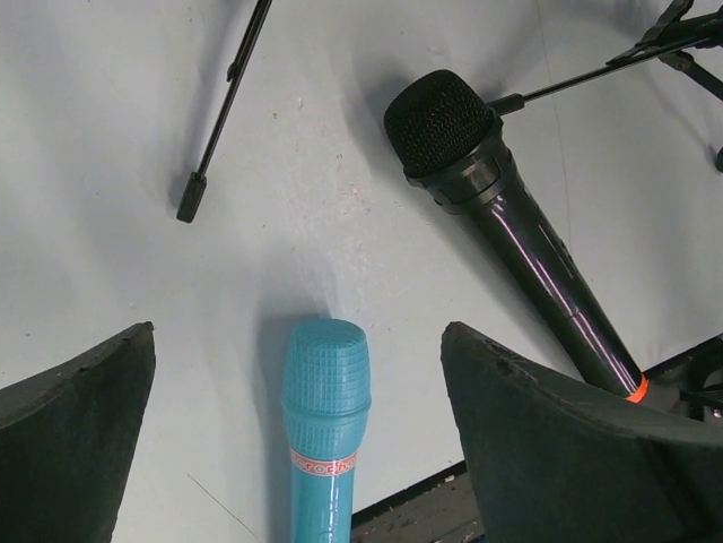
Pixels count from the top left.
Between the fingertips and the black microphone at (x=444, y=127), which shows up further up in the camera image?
The black microphone at (x=444, y=127).

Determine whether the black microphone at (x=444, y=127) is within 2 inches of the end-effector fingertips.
No.

